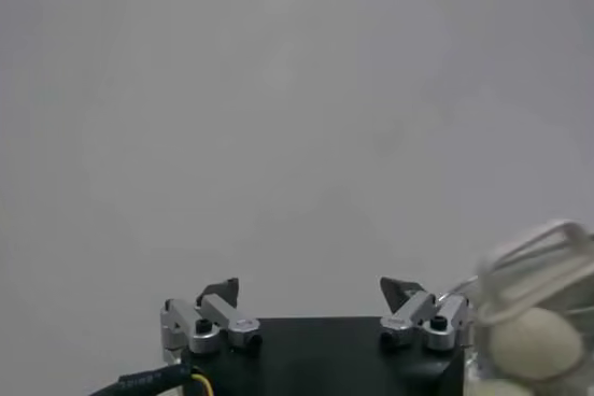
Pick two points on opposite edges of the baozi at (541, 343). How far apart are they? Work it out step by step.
Physical size ≈ 7.8 cm
Edge pixels: (495, 364), (574, 328)
Size in the image = √((574 - 495)² + (364 - 328)²) = 87 px
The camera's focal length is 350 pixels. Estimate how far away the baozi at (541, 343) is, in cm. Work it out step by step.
Depth = focal length × physical size / size in the image = 350 × 7.8 / 87 = 31.4 cm
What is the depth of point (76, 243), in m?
0.583
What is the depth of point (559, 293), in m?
0.348
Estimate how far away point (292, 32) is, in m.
0.602
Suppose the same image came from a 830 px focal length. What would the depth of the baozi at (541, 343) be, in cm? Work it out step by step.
Depth = focal length × physical size / size in the image = 830 × 7.8 / 87 = 74.4 cm
